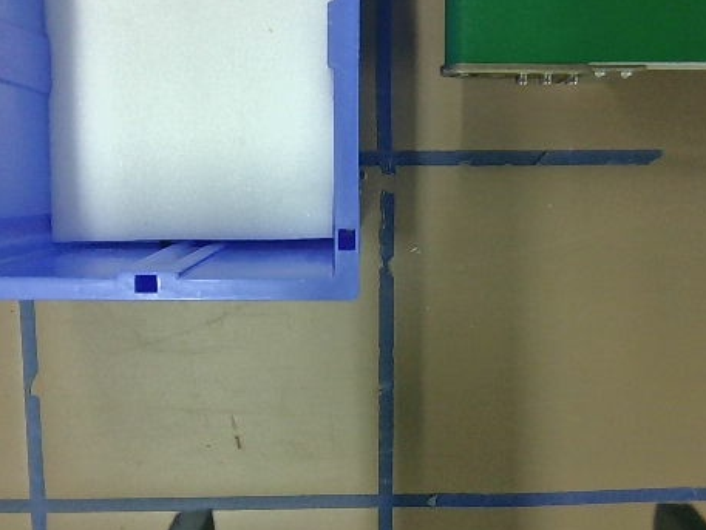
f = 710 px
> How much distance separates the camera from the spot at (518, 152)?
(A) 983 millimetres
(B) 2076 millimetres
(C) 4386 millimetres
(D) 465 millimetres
D
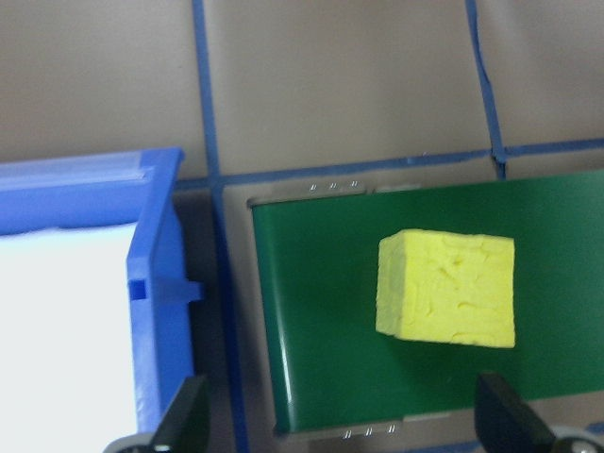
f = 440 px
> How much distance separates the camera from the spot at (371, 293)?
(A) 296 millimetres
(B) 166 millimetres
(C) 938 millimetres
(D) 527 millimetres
A
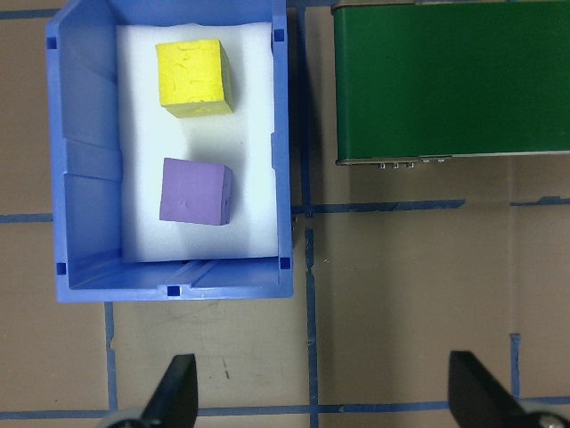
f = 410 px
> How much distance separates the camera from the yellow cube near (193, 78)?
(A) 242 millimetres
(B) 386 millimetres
B
